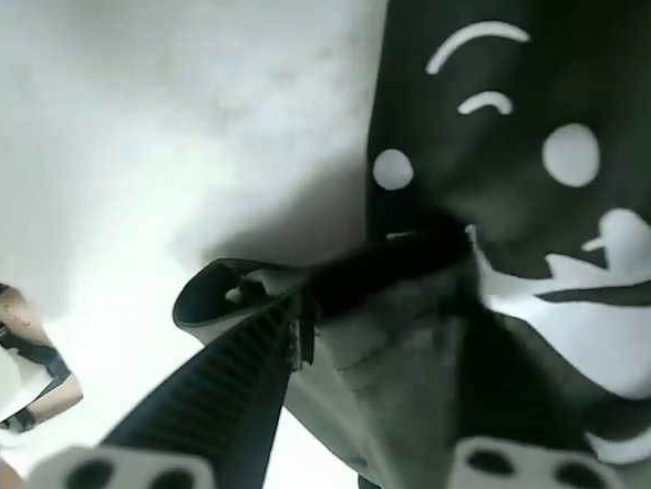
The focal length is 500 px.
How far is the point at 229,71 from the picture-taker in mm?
134

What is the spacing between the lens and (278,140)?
5.54 inches

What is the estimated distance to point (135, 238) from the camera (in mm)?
177

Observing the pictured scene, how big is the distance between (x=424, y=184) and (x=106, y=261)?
12.4 centimetres

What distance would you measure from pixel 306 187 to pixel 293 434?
116 mm

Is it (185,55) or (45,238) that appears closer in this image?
(185,55)

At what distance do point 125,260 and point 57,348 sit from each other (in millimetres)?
74

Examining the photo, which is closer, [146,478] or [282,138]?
[146,478]

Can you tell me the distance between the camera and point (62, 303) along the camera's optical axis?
20.7cm

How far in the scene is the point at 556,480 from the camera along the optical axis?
0.073 metres

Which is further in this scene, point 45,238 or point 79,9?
point 45,238

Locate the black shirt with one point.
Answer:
(531, 142)

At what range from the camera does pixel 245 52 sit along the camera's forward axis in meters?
0.130

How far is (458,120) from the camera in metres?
0.115

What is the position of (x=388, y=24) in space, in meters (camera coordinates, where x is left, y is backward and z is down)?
(-0.014, -0.113, -0.050)

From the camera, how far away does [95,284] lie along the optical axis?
19.5cm

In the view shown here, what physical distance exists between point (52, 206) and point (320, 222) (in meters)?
0.099

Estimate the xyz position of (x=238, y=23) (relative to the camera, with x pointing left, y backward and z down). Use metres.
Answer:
(0.022, -0.127, -0.056)
